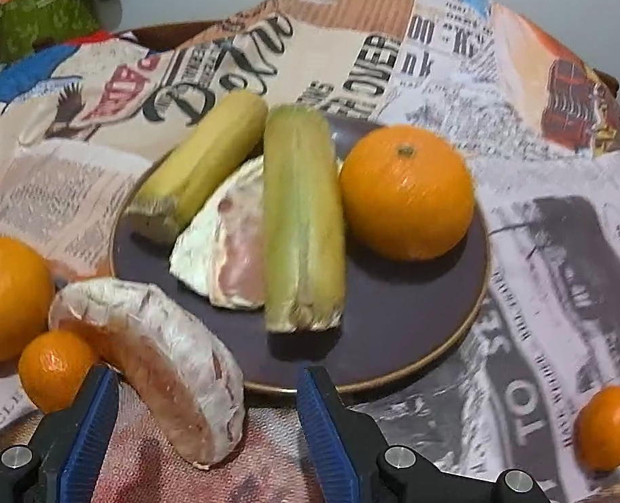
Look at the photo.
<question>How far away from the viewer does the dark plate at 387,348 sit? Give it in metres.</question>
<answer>0.166 m</answer>
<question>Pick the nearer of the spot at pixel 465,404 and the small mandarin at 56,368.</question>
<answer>the small mandarin at 56,368</answer>
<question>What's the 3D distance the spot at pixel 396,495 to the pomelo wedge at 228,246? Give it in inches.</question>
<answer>5.6 in</answer>
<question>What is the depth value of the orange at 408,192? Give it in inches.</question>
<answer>6.9 in</answer>
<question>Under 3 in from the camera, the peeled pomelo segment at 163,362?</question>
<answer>no</answer>
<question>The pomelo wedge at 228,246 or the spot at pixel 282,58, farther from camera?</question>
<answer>the spot at pixel 282,58</answer>
